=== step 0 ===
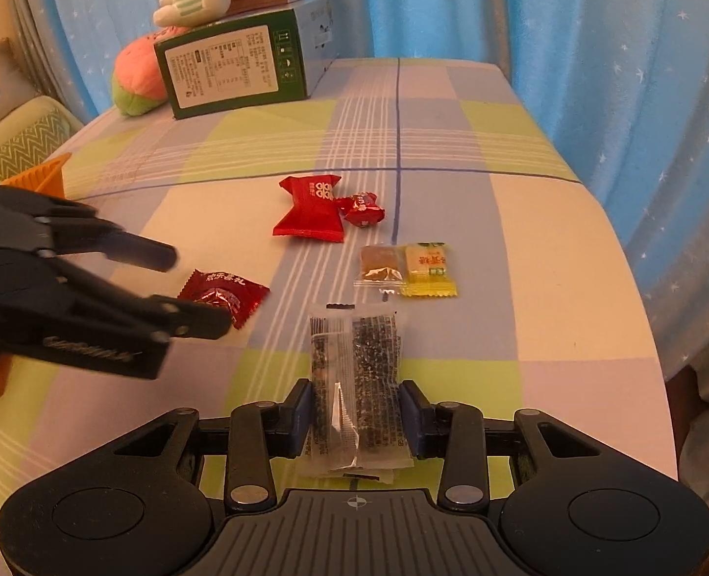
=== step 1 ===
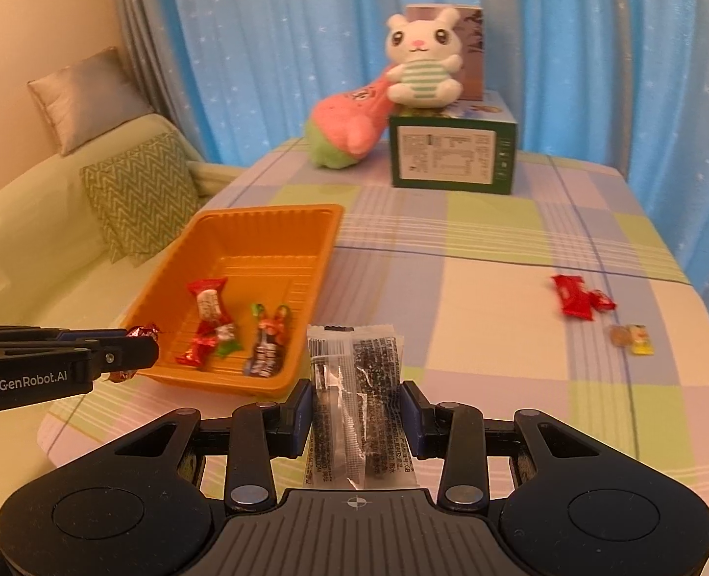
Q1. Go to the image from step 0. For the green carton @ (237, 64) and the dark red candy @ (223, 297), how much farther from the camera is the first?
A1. 18.0 centimetres

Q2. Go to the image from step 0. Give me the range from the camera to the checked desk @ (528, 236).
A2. 23.4 centimetres

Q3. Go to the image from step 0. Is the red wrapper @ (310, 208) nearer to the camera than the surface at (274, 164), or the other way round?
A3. The red wrapper @ (310, 208)

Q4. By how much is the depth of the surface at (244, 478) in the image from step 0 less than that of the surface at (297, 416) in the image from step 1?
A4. 3.9 centimetres

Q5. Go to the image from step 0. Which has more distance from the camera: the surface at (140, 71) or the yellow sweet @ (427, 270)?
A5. The surface at (140, 71)

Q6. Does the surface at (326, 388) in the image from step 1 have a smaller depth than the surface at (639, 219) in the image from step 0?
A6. Yes

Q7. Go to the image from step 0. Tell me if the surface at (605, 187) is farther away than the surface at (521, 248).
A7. Yes

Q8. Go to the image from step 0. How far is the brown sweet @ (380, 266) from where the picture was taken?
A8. 21.4 centimetres

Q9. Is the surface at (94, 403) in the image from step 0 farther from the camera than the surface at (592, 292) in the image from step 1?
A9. No

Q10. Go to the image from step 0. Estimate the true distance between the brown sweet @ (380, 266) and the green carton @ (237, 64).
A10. 36.0 centimetres

